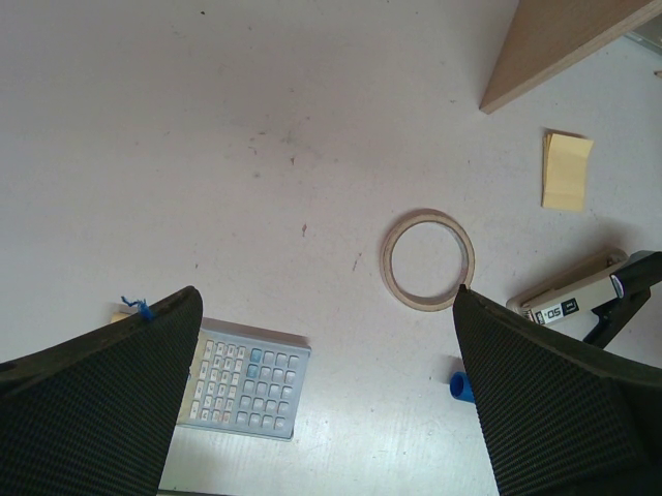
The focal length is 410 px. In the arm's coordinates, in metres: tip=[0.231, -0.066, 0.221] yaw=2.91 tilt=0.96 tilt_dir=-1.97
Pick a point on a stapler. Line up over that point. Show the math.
Stapler: at (610, 284)
Spot straight below the gripper: (272, 283)
Offset right in the image ≈ 0.308 m
Offset up in the image ≈ -0.002 m
Image right, in the arm's axes = (cos(yaw), sin(yaw)) = (cos(2.91), sin(2.91)) = (-0.973, 0.230)
Image up, in the arm's axes = (-sin(yaw), cos(yaw)) = (-0.230, -0.973)
Move = offset right × image right + offset up × image up = 0.308 × (-0.973, 0.230) + (-0.002) × (-0.230, -0.973) = (-0.299, 0.073) m
Target = tip + move = (0.231, -0.066) + (-0.299, 0.073) = (-0.068, 0.007) m
Distance to move = √((-0.299)² + 0.073²) = 0.308 m
Lined up to begin with (within 0.02 m)? 0.308 ≥ 0.02, so no
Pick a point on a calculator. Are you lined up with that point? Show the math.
Calculator: at (244, 384)
Spot straight below the gripper: (272, 283)
Offset right in the image ≈ -0.023 m
Offset up in the image ≈ -0.085 m
Image right, in the arm's axes = (cos(yaw), sin(yaw)) = (cos(2.91), sin(2.91)) = (-0.973, 0.230)
Image up, in the arm's axes = (-sin(yaw), cos(yaw)) = (-0.230, -0.973)
Move = offset right × image right + offset up × image up = -0.023 × (-0.973, 0.230) + (-0.085) × (-0.230, -0.973) = (0.042, 0.077) m
Target = tip + move = (0.231, -0.066) + (0.042, 0.077) = (0.273, 0.011) m
Distance to move = √(0.042² + 0.077²) = 0.088 m
Lined up (within 0.02 m)? 0.088 ≥ 0.02, so no
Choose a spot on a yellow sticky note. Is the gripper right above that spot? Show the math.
Yellow sticky note: at (566, 152)
Spot straight below the gripper: (272, 283)
Offset right in the image ≈ 0.301 m
Offset up in the image ≈ 0.134 m
Image right, in the arm's axes = (cos(yaw), sin(yaw)) = (cos(2.91), sin(2.91)) = (-0.973, 0.230)
Image up, in the arm's axes = (-sin(yaw), cos(yaw)) = (-0.230, -0.973)
Move = offset right × image right + offset up × image up = 0.301 × (-0.973, 0.230) + 0.134 × (-0.230, -0.973) = (-0.324, -0.061) m
Target = tip + move = (0.231, -0.066) + (-0.324, -0.061) = (-0.093, -0.127) m
Distance to move = √((-0.324)² + (-0.061)²) = 0.330 m
Lined up (within 0.02 m)? 0.330 ≥ 0.02, so no
